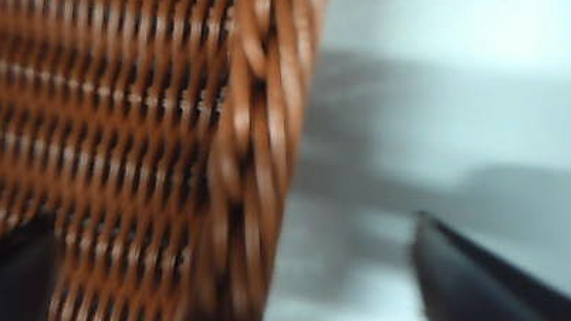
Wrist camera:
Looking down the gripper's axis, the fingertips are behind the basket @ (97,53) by 87 millimetres.
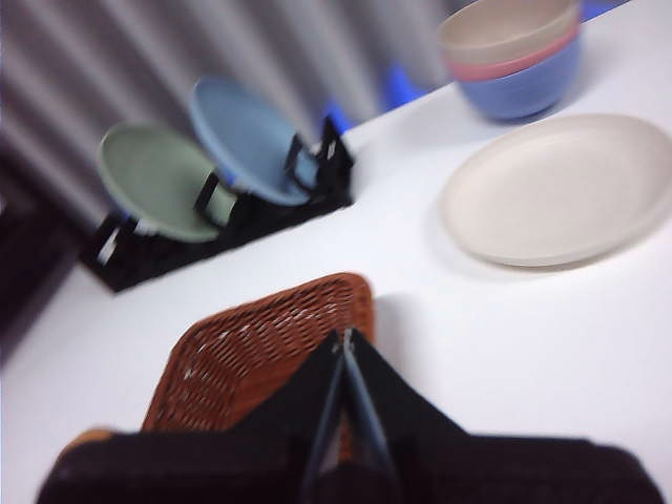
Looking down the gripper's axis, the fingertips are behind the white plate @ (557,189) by 328 millimetres.
